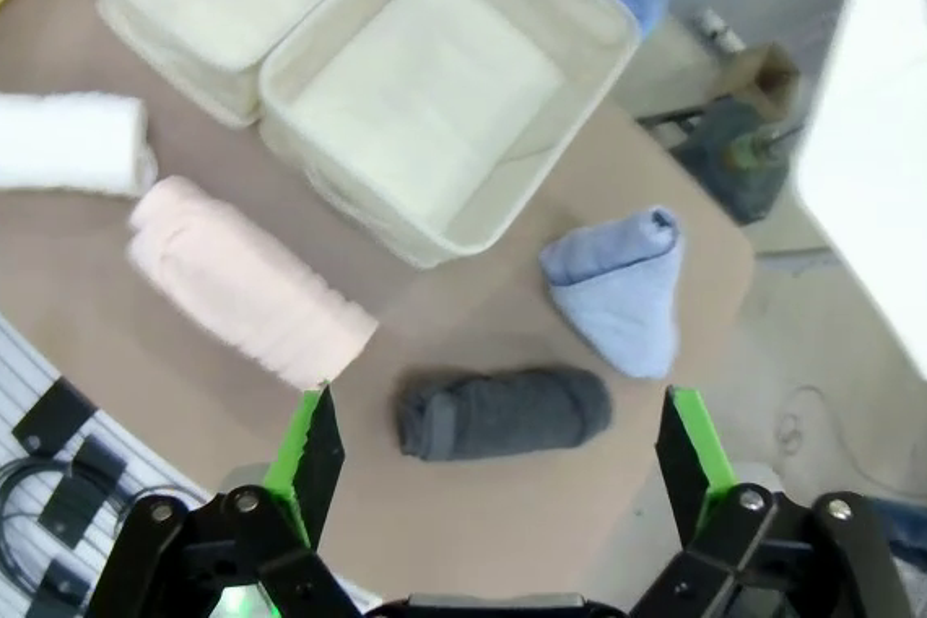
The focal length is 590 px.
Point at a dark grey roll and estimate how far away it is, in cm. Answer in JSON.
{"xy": [513, 413], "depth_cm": 51.1}
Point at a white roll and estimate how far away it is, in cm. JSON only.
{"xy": [80, 139], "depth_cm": 39.7}
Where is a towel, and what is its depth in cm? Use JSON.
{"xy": [231, 277], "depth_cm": 43.9}
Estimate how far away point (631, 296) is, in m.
0.51
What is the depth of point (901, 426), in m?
2.30
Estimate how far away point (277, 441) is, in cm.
50.6
